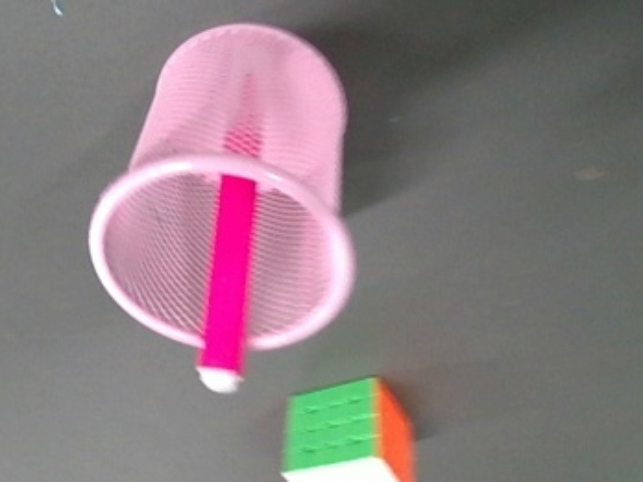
Question: i need the depth for the pink marker at (233, 270)
(Unit: mm) Format: JSON
Answer: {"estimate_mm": 259}

Question: For this image, determine the depth of the multicoloured cube at (346, 449). (Unit: mm) Format: JSON
Answer: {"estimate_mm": 405}

Question: I'd like the distance from the camera to pixel (438, 161). (Unit: mm) Format: JSON
Answer: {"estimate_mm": 328}

Question: Depth of pixel (320, 30) from the viewer (mm)? Format: JSON
Answer: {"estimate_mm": 290}

Question: How far is pixel (562, 401) from me, looking through this camera (mm)? Format: JSON
Answer: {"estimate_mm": 442}

Question: How far away from the viewer does pixel (230, 396) sit (mm)? Format: JSON
Answer: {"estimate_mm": 453}

